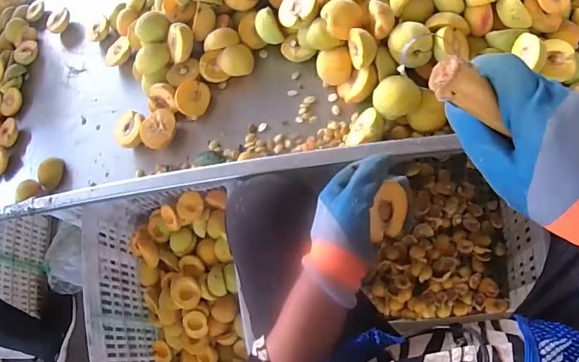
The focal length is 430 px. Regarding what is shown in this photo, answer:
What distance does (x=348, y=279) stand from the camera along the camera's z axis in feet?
1.292

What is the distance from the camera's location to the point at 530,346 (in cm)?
27.8

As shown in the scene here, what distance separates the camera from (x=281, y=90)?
0.665 meters

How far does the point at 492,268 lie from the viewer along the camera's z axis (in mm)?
844

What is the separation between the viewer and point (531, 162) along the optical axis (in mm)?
207

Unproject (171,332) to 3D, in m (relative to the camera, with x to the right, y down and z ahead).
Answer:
(-0.280, 0.321, 0.902)

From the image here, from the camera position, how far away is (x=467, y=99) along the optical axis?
21.4 cm

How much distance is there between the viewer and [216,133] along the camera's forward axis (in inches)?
26.46

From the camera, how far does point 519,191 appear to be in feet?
0.727

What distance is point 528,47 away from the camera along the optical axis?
1.523ft

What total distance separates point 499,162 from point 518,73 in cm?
5.4

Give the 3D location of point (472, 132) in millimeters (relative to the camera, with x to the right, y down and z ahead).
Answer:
(107, -30, 239)

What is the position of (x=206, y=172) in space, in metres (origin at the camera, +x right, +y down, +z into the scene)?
(-0.116, -0.013, 0.590)
